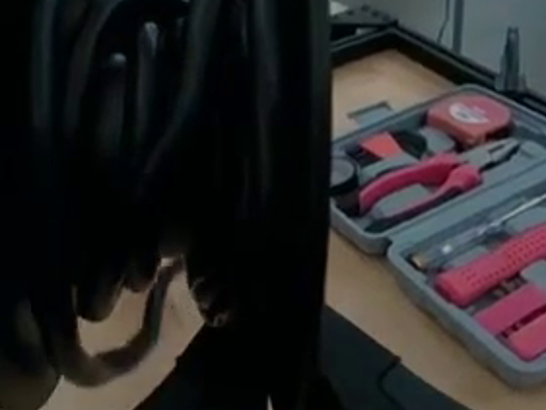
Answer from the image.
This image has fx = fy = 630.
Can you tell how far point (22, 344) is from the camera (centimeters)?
About 8.6 centimeters

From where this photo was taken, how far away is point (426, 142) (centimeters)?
About 53.7 centimeters

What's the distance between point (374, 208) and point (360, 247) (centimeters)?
About 3.4 centimeters

